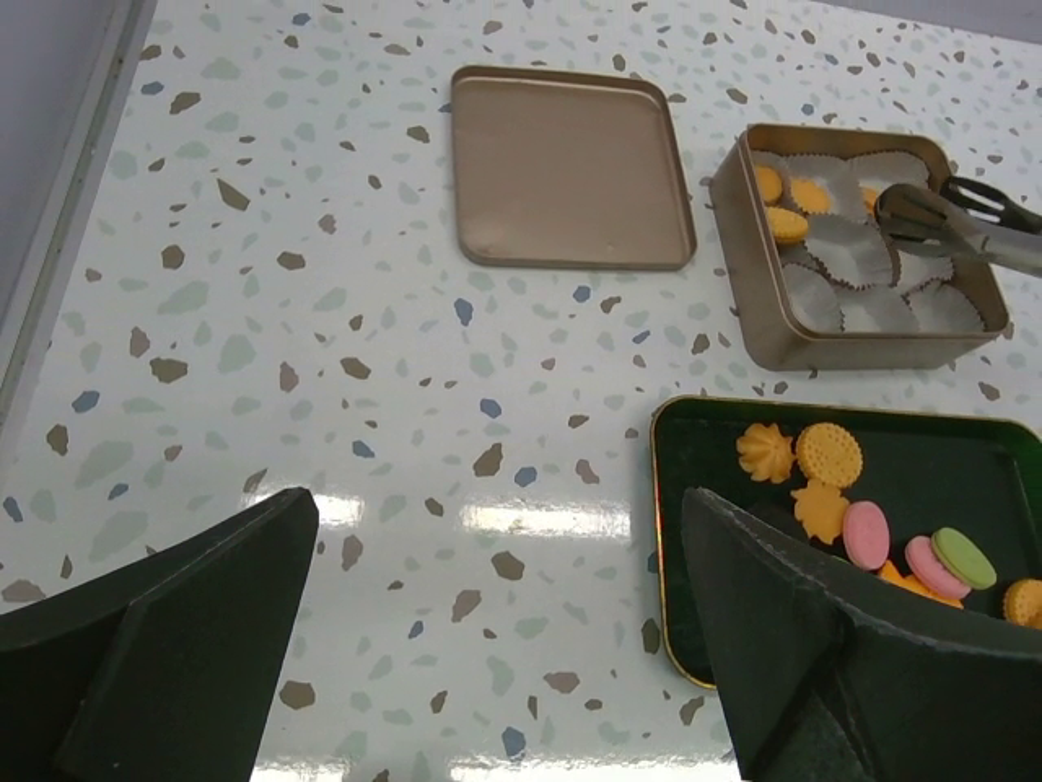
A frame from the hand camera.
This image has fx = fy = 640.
(1) Do you think the orange cookie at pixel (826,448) is narrow enough for the gripper fingers if they open to 90 mm?
[A] Yes
[B] No
Solution: [A] Yes
(2) Which 3D move takes the orange cookie at pixel (826,448) to the dark tray at pixel (938,471), stated as camera left/right, up/down and forward/back distances?
[A] 96 mm right, 19 mm down, 26 mm forward
[B] 96 mm left, 19 mm down, 26 mm forward
Solution: [A] 96 mm right, 19 mm down, 26 mm forward
